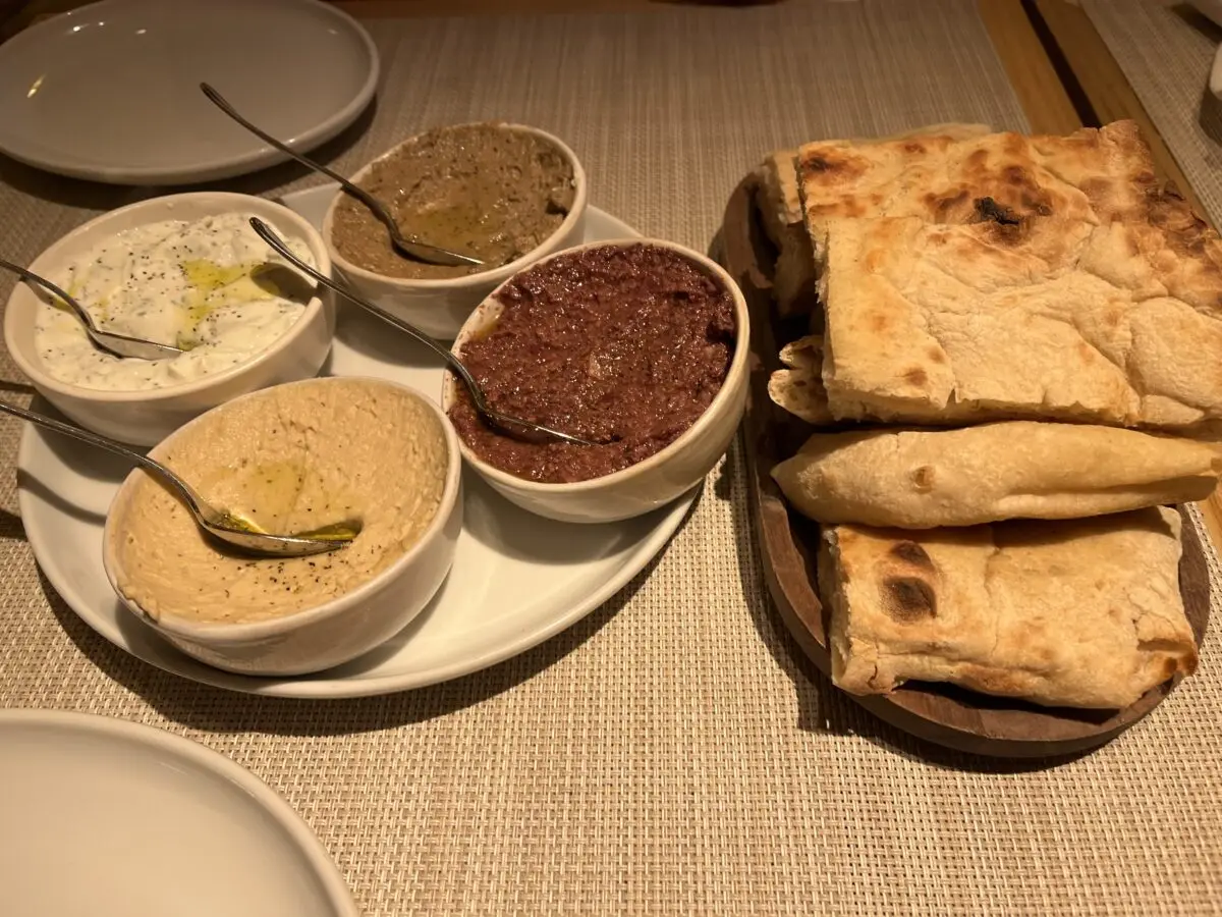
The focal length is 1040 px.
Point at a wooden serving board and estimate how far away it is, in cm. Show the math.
Location: (800, 548)
Opposite edges: (722, 225), (1050, 753)
Apparent size = sqrt((1050 - 722)^2 + (753 - 225)^2) = 622 px
Actual size ≈ 20.9 cm
Distance from the camera = focal length * actual size / apparent size = 1040 * 20.9 / 622 = 34.9 cm
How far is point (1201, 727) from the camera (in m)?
0.343
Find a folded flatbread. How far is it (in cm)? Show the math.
Location: (1009, 606)
Opposite edges: (826, 603), (1181, 610)
Apparent size = sqrt((1181 - 826)^2 + (610 - 603)^2) = 355 px
Actual size ≈ 11.0 cm
Distance from the camera = focal length * actual size / apparent size = 1040 * 11.0 / 355 = 32.2 cm
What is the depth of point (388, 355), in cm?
46.2
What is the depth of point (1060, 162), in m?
0.387
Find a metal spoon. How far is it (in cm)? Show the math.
Location: (432, 343)
Opposite edges: (251, 221), (598, 444)
Apparent size = sqrt((598 - 251)^2 + (444 - 221)^2) = 412 px
Actual size ≈ 15.0 cm
Distance from the camera = focal length * actual size / apparent size = 1040 * 15.0 / 412 = 37.9 cm
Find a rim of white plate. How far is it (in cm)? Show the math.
Location: (374, 681)
Opposite edges: (71, 607), (677, 530)
Apparent size = sqrt((677 - 71)^2 + (607 - 530)^2) = 611 px
Actual size ≈ 20.6 cm
Distance from the camera = focal length * actual size / apparent size = 1040 * 20.6 / 611 = 35.1 cm
